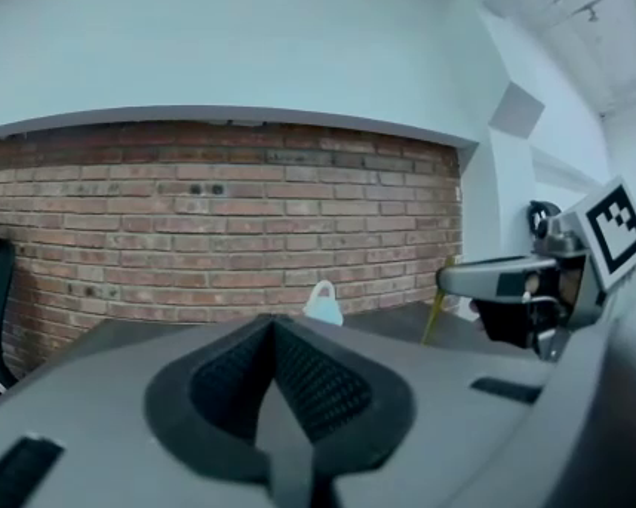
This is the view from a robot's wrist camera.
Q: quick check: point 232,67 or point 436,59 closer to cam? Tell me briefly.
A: Looks like point 232,67.
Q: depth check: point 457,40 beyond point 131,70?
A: Yep
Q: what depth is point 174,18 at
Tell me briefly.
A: Somewhere near 14.7 in.
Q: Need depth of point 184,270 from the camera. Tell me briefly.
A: Looks like 25.2 in.
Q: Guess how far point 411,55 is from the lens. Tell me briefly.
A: 26.5 in.
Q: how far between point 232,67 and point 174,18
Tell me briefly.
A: I get 12.4 in.
